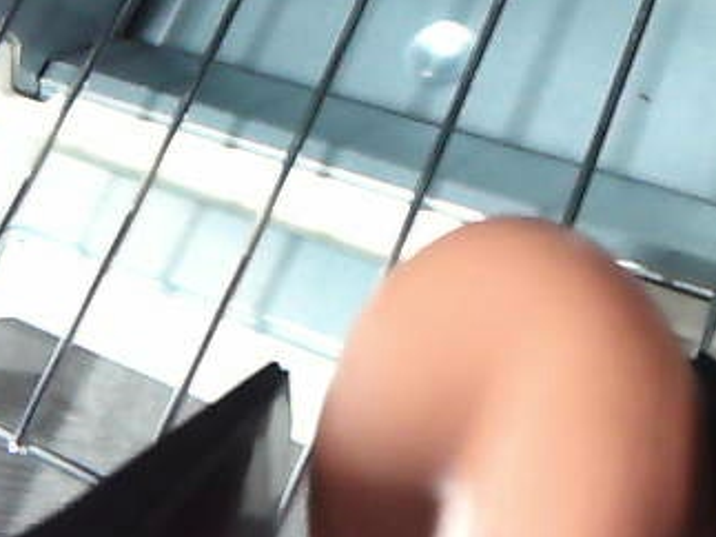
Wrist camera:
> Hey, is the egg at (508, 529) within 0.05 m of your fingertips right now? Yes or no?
Yes.
